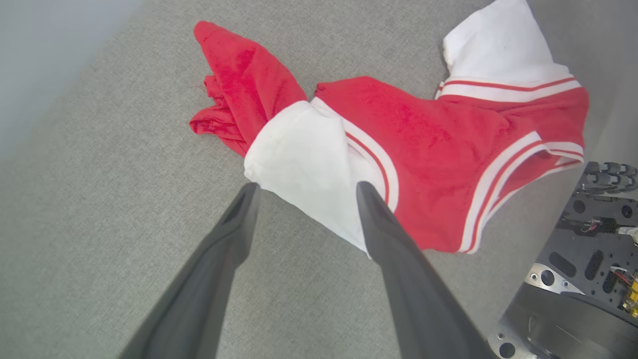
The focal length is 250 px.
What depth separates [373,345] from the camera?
204mm

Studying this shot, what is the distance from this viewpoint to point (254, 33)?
24.5 cm

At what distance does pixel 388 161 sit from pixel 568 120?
0.190 m

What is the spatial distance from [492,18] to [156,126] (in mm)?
347

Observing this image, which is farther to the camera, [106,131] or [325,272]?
[106,131]

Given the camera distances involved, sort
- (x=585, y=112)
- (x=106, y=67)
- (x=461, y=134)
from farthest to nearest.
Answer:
(x=106, y=67)
(x=585, y=112)
(x=461, y=134)

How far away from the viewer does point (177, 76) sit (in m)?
0.242

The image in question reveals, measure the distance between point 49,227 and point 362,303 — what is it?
30.3 cm

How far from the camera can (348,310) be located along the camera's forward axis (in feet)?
0.671

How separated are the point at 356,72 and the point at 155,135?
202 millimetres

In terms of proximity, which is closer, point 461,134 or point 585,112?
point 461,134

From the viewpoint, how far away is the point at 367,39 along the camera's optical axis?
0.782 feet

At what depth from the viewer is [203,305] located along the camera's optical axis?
0.058m

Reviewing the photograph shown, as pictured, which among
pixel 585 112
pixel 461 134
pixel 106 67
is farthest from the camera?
pixel 106 67

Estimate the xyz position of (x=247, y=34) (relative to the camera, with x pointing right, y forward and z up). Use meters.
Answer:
(-0.070, 0.245, 0.140)

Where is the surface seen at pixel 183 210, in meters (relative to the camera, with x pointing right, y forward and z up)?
(-0.119, 0.215, -0.034)

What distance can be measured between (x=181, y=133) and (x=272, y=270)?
15.2 cm

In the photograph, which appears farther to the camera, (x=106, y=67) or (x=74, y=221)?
(x=106, y=67)

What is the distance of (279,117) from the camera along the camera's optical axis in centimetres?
17.8

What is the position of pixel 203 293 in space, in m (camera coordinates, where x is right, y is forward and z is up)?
(-0.028, 0.060, -0.030)

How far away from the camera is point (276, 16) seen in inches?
9.75

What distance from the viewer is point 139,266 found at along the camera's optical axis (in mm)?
209

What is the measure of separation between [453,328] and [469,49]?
0.253 metres
